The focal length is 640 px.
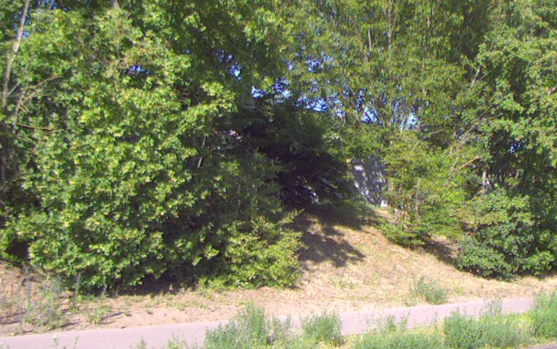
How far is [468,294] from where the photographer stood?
50.9 feet

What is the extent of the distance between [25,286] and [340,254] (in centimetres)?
818

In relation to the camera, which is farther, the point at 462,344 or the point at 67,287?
the point at 67,287

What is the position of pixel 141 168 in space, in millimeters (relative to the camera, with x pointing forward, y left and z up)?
(10316, 2192, 85)

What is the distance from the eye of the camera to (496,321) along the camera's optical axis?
9.70 meters

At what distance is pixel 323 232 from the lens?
1715cm

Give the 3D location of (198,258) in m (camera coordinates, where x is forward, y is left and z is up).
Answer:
(11.62, 1.46, -1.48)

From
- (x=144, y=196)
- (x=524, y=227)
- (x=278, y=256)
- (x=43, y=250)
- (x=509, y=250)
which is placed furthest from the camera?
(x=509, y=250)

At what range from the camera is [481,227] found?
61.7 ft

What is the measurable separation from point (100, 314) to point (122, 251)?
49.1 inches

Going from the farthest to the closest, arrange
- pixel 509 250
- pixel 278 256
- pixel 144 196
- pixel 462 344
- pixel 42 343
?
pixel 509 250
pixel 278 256
pixel 144 196
pixel 462 344
pixel 42 343

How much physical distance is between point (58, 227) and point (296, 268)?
16.9 ft

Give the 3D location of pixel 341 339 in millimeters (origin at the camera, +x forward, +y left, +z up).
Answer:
(8706, -875, -2207)

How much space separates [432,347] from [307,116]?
9.49 m

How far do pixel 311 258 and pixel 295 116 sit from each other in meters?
5.47

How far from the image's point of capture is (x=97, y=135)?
10.8 metres

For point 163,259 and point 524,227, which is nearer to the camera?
point 163,259

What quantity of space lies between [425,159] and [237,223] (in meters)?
8.85

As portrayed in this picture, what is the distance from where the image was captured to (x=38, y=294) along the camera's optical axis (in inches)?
376

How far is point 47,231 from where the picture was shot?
9.78 meters

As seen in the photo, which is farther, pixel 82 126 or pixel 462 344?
pixel 82 126

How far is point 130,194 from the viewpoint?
35.2 ft

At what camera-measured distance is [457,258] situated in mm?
18412
